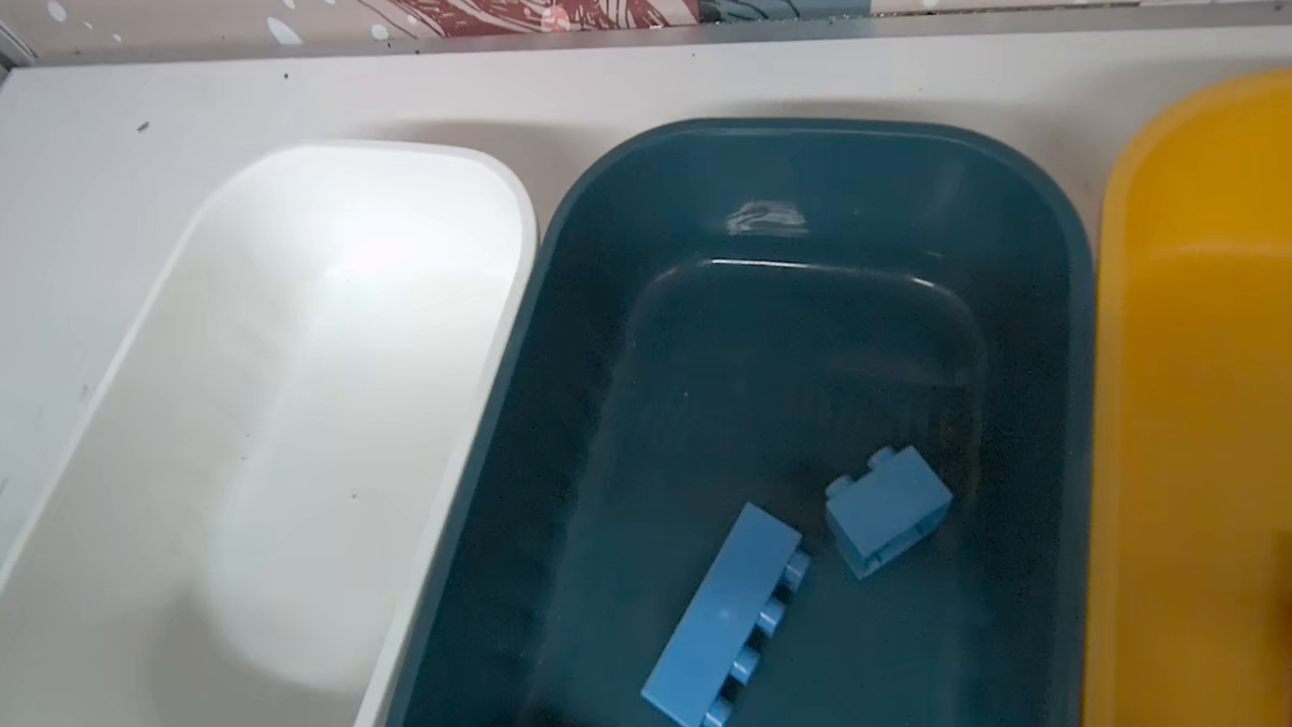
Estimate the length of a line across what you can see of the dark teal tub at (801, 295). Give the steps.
True size ≈ 16.7 cm
Edge pixels: (431, 572), (1082, 600)
Size in the image = √((1082 − 431)² + (600 − 572)²) = 652 px
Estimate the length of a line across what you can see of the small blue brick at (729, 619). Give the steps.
True size ≈ 6.3 cm
Edge pixels: (675, 721), (782, 523)
Size in the image = √((782 − 675)² + (721 − 523)²) = 225 px
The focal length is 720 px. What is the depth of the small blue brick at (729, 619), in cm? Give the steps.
Distance = focal length × true size / size in the image = 720 × 6.3 / 225 = 20.2 cm
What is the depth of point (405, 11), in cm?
43.6
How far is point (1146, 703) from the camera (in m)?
0.206
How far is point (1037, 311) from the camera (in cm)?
21.5
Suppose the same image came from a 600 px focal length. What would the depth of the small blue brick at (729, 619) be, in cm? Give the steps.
Distance = focal length × true size / size in the image = 600 × 6.3 / 225 = 16.8 cm
